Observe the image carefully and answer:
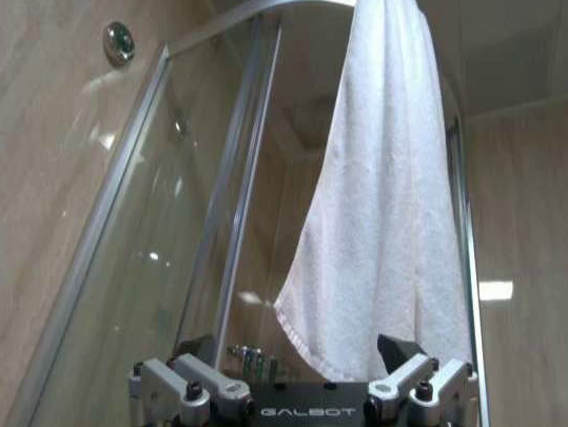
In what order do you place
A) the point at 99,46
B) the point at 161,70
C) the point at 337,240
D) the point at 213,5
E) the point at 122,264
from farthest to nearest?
the point at 213,5
the point at 161,70
the point at 99,46
the point at 122,264
the point at 337,240

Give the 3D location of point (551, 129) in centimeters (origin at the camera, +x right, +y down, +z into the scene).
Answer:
(107.5, -25.3, 139.4)

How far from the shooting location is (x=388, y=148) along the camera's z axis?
2.110 feet

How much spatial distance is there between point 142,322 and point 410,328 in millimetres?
637

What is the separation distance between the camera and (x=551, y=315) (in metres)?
1.108

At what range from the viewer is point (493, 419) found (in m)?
1.053

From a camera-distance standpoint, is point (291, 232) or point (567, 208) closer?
point (567, 208)

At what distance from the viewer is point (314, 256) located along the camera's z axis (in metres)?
0.596

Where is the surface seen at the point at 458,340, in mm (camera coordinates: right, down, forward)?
(237, 128, 460)

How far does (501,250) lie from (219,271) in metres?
1.104

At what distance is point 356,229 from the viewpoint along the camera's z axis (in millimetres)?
617

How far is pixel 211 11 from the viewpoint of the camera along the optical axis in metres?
1.431

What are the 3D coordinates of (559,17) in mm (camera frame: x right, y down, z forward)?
(974, -519, 1245)

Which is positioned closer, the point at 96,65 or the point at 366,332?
the point at 366,332

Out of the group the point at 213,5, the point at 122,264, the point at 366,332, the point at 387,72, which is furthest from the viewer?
the point at 213,5

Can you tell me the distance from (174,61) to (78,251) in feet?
1.849

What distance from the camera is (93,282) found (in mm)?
836

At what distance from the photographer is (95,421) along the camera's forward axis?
0.741 meters

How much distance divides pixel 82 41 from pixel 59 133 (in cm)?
21.1

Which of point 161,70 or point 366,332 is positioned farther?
point 161,70

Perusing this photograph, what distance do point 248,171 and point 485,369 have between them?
0.947 metres

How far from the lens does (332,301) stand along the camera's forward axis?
0.572 metres

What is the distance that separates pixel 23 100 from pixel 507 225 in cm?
155.5
